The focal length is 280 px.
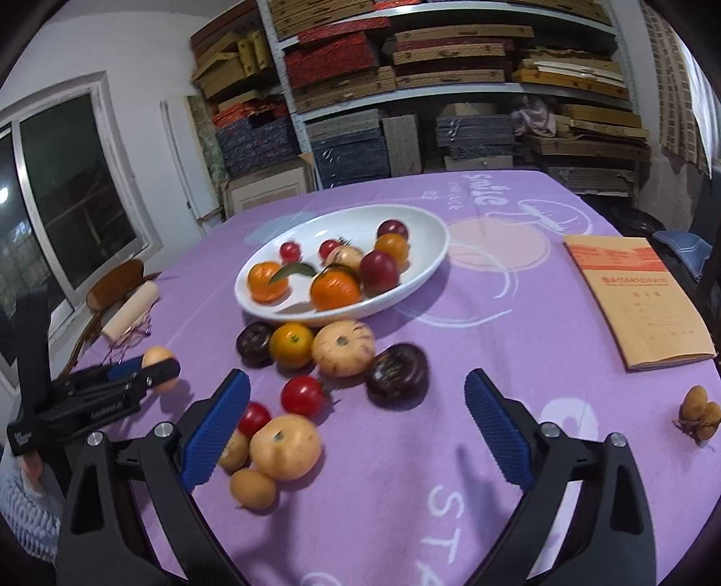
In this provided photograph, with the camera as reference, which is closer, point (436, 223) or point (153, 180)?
point (436, 223)

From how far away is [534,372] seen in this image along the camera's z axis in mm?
165

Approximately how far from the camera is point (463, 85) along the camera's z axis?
3.076 ft

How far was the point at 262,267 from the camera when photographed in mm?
291

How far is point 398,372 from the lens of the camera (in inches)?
6.98

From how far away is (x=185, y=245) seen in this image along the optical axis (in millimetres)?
1370

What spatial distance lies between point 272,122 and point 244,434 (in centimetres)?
166.2

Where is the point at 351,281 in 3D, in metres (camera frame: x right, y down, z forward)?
(-0.004, -0.014, 0.241)

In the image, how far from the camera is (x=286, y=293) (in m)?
0.32

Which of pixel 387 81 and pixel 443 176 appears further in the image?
pixel 387 81

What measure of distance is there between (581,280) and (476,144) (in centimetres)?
118.5

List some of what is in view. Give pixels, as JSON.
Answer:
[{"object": "tan booklet", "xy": [631, 288]}]

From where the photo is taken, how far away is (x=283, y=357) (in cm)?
20.9

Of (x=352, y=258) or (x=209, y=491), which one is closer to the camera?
(x=209, y=491)

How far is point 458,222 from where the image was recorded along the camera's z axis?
38.7cm

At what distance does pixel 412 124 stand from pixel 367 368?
1.35 meters

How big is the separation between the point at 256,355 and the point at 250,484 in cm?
12.3

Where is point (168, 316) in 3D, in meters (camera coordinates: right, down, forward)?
(-0.301, 0.032, 0.370)
